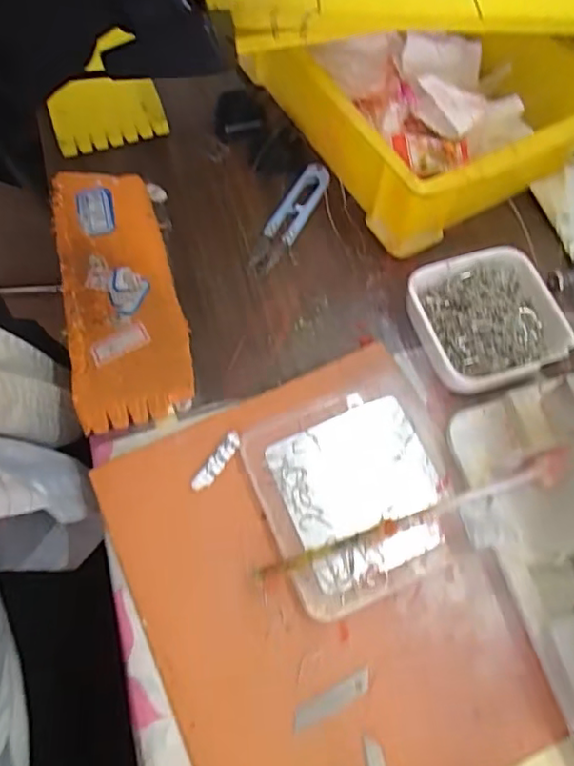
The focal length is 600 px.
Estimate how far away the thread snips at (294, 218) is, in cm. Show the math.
Edges: (323, 165), (256, 270)
True span ≈ 8.9 cm
Apparent span = √((323 - 256)² + (270 - 165)²) = 125 px
Distance from the camera = focal length × true span / apparent span = 600 × 8.9 / 125 = 42.7 cm
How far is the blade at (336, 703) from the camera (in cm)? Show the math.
Edges: (293, 725), (369, 678)
True span ≈ 4.2 cm
Apparent span = √((369 - 293)² + (725 - 678)²) = 89 px
Distance from the camera = focal length × true span / apparent span = 600 × 4.2 / 89 = 28.3 cm
